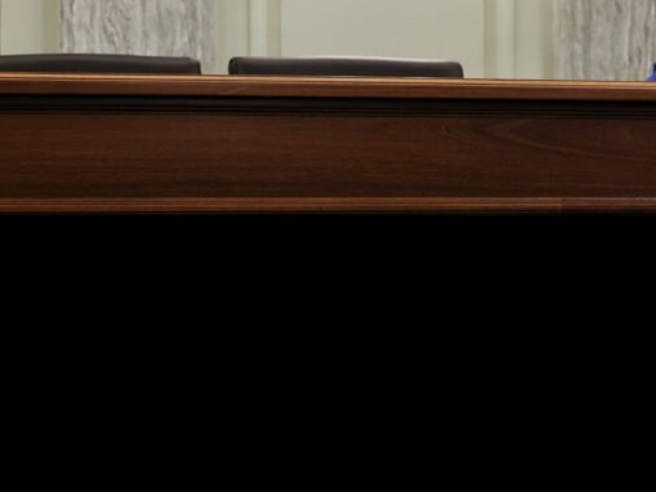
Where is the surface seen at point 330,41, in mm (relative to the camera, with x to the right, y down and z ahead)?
(8, -818, 4572)

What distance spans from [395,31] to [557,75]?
2.19ft

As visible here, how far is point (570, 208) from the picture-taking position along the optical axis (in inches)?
46.7

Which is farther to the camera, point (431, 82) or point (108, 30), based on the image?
point (108, 30)

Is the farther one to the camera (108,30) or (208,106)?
(108,30)

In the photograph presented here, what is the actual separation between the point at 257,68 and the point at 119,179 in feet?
3.18

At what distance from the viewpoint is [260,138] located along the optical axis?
3.72 ft

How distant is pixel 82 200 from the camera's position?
1100 millimetres

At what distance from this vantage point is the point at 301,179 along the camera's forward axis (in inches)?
44.9

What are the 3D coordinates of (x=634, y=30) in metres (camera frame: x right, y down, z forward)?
(1.20, -0.84, 4.58)

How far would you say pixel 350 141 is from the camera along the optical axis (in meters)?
1.15

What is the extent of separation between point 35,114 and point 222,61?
3394mm

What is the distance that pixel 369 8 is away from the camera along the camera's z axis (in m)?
4.59

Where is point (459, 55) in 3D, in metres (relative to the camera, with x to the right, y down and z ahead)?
(0.53, -0.78, 4.70)

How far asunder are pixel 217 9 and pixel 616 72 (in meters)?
1.59

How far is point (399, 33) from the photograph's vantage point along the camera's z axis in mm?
4614

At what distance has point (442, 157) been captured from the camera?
117 cm

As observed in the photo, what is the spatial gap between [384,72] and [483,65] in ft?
8.02

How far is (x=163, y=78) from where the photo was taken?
1107mm

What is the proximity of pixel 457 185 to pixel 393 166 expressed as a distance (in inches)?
2.8
